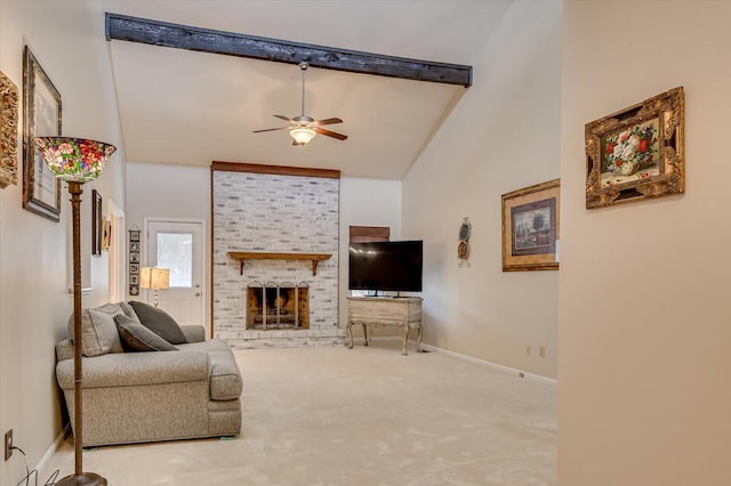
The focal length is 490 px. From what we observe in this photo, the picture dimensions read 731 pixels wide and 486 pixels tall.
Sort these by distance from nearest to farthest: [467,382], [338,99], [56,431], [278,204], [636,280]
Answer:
1. [636,280]
2. [56,431]
3. [467,382]
4. [338,99]
5. [278,204]

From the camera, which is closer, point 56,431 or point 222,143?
point 56,431

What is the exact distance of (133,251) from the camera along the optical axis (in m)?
7.46

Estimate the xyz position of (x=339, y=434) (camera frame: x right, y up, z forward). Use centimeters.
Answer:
(-18, -133, 342)

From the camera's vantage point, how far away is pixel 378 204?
8.74 m

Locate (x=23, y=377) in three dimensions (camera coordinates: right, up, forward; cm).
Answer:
(-172, -67, 248)

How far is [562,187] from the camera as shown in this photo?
7.39 ft

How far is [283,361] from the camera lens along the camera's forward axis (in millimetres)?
6438

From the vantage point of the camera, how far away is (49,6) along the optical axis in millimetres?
3051

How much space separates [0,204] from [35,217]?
1.82 ft

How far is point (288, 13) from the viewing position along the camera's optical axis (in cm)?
555

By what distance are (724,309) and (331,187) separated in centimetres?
717

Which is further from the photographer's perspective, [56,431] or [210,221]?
[210,221]

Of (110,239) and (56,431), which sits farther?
(110,239)

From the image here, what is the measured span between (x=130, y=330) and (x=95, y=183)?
6.43 ft

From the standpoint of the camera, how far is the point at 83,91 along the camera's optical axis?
4.21m

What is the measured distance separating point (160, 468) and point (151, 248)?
535cm

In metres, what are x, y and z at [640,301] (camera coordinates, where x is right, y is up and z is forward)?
(1.02, -0.22, 1.83)

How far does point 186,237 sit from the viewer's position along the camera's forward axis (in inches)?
306

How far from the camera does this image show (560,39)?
488cm

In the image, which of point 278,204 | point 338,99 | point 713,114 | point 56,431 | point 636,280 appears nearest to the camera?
point 713,114

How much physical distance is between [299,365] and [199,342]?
4.87ft

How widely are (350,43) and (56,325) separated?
179 inches
